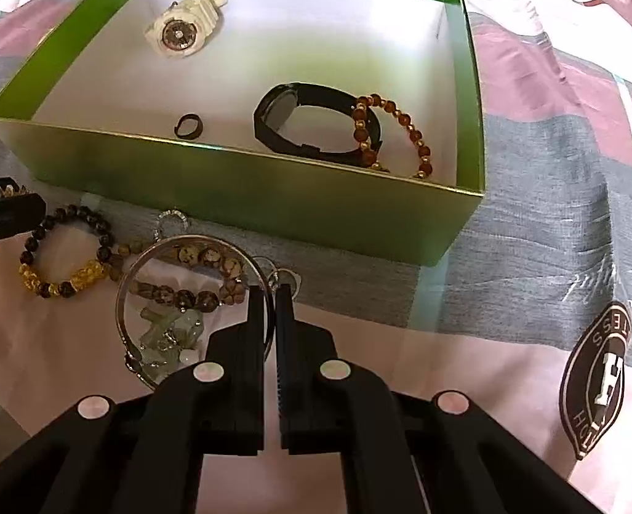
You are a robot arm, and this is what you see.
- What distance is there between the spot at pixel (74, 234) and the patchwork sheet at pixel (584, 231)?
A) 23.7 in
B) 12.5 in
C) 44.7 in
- B
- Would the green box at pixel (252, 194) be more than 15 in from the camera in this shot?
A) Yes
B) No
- B
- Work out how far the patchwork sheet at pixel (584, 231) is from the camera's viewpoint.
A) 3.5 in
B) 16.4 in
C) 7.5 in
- C
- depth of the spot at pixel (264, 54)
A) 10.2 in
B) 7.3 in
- A
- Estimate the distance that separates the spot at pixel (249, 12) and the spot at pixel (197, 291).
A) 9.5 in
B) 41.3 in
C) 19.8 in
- A
